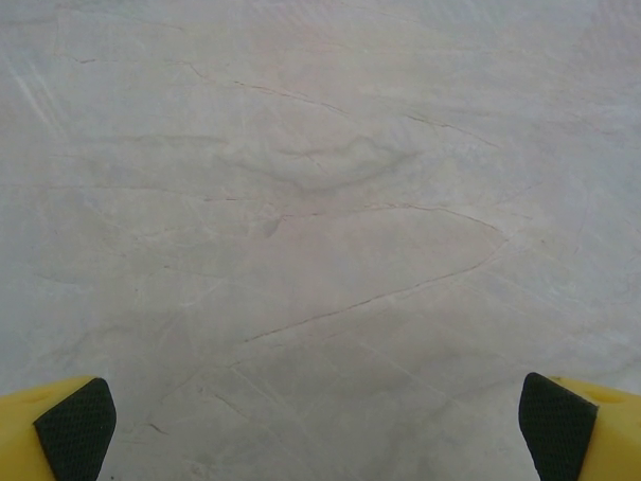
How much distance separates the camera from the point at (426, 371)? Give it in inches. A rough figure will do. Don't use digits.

six inches

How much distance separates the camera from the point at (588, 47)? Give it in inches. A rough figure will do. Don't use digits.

eleven inches

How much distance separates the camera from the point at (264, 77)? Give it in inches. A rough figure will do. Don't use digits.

ten inches

